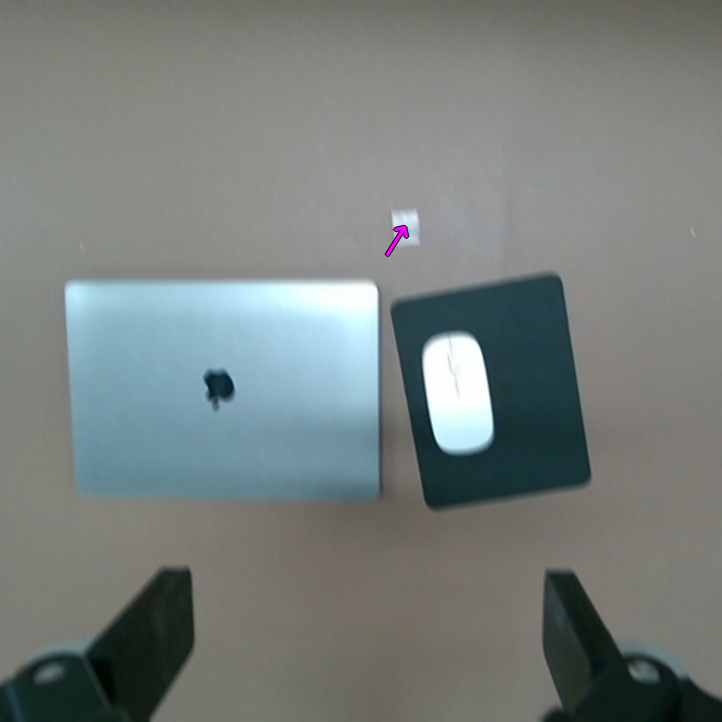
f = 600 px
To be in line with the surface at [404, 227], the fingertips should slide 7 mm right.
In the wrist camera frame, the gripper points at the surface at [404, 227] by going up.
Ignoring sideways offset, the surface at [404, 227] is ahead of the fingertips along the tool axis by 404 mm.
